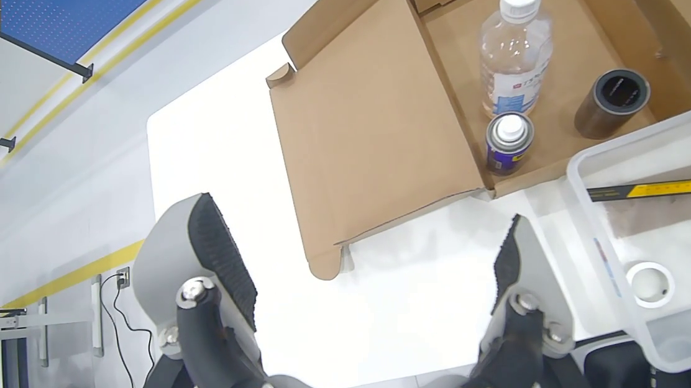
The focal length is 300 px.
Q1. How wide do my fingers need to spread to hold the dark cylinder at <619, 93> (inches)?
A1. 2 inches

